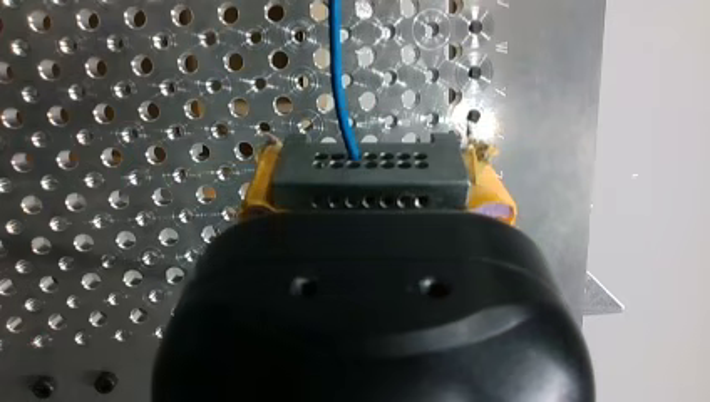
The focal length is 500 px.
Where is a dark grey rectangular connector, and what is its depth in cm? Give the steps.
Pixel: (407, 176)
Edges: (275, 171), (466, 171)
Size in pixels = 466 − 275 = 191 px
Real size ≈ 4.1 cm
Depth = focal length × real size / size in pixels = 500 × 4.1 / 191 = 10.7 cm
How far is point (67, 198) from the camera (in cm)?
23.6
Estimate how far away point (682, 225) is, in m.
0.279
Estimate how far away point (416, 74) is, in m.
0.234
